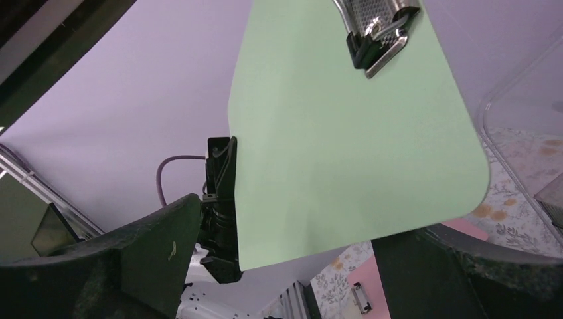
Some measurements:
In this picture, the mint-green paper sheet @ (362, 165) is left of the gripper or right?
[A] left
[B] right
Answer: B
